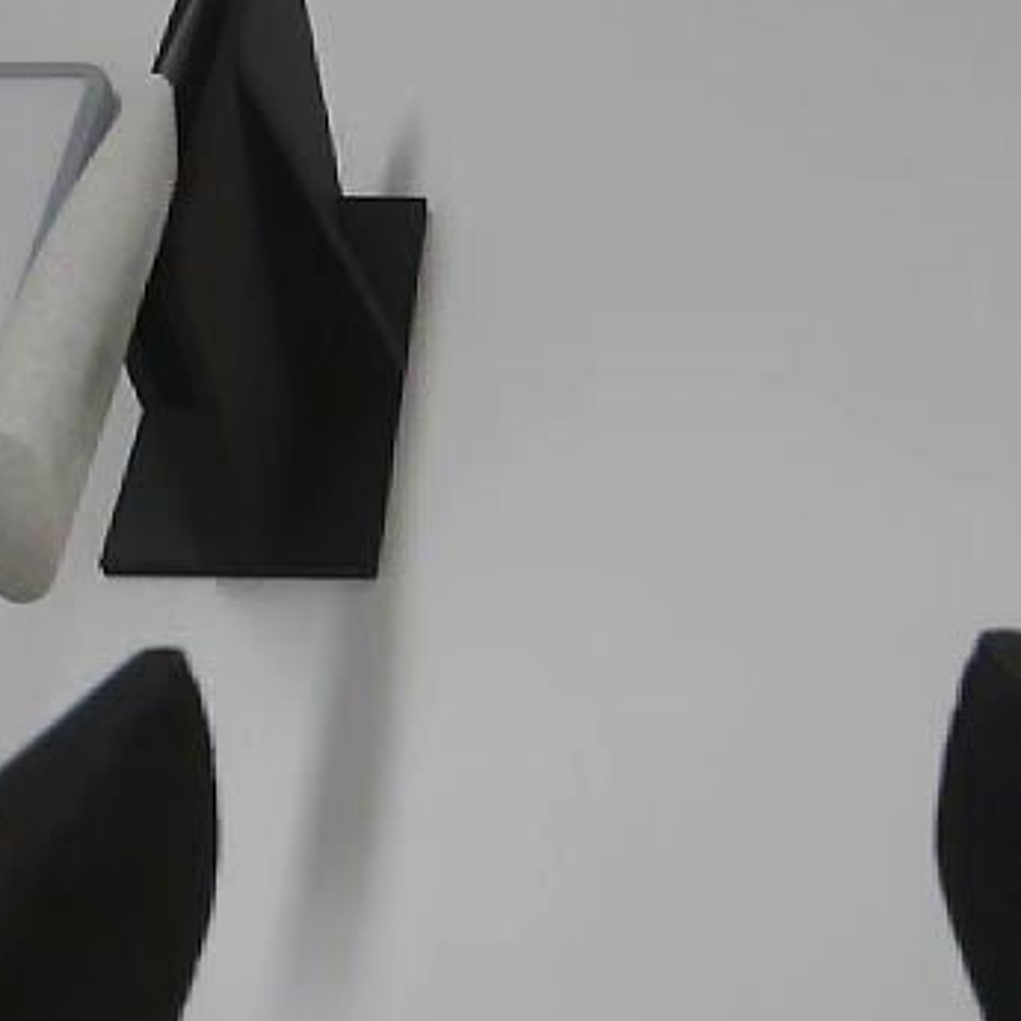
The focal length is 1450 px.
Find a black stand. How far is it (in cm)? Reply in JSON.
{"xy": [270, 350], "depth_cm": 40.1}
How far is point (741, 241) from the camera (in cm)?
49.1
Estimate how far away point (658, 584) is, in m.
0.408
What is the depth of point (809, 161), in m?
0.515
